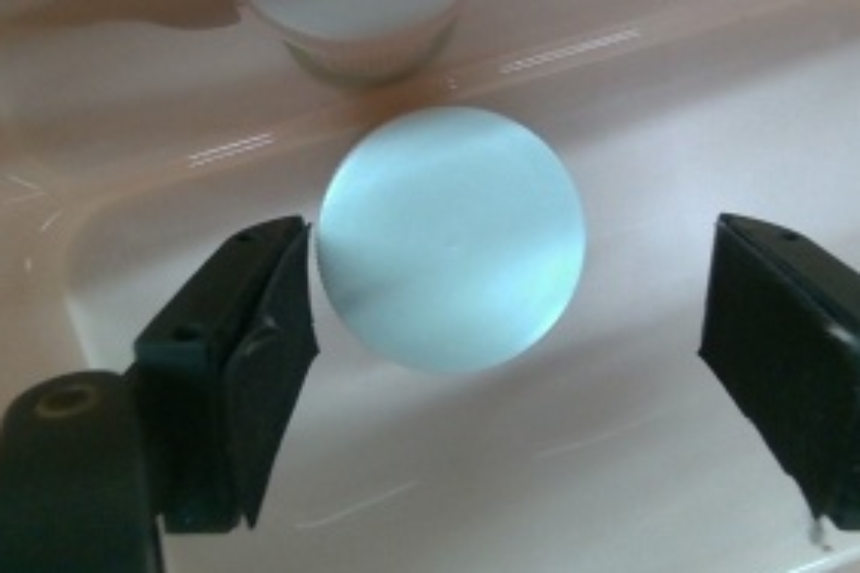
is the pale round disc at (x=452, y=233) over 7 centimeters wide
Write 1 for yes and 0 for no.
0
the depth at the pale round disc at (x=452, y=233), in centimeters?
around 8.4 centimeters
